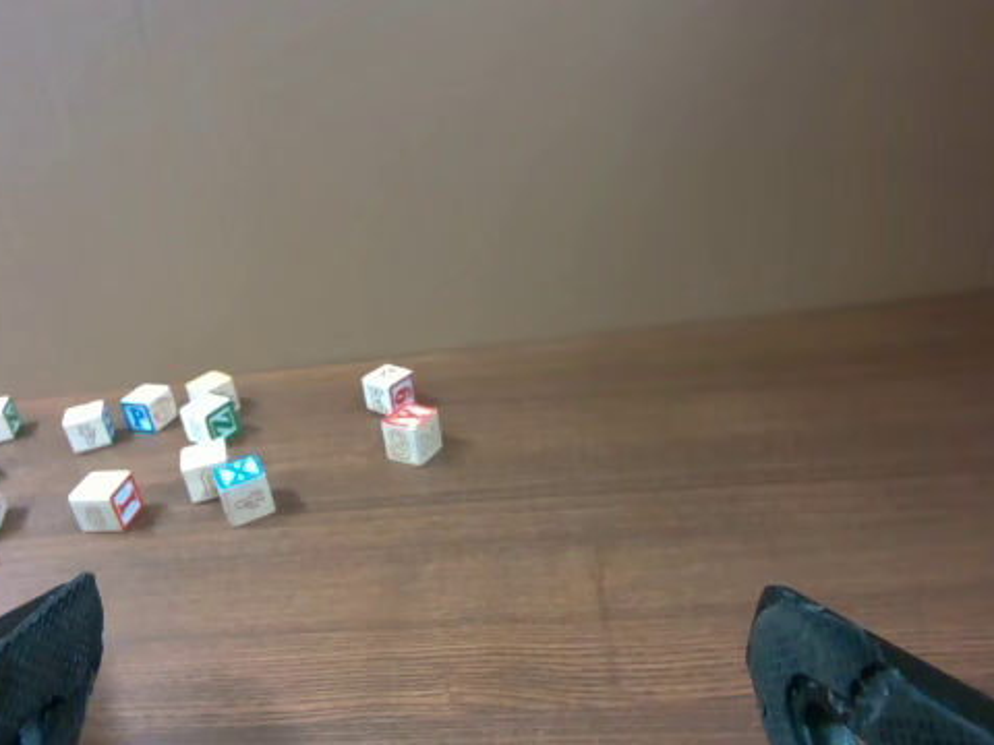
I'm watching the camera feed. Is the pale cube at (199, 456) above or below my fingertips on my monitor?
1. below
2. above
2.
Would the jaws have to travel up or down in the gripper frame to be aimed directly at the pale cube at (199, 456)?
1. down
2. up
1.
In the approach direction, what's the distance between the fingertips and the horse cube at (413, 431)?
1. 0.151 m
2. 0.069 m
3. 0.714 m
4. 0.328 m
4.
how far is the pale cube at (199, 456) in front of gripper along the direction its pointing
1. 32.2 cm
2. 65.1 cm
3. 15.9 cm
1.
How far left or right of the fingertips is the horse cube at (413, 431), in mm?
left by 11 mm
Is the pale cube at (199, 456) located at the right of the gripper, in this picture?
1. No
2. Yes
1.
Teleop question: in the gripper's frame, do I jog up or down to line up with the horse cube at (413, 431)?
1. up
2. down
2.
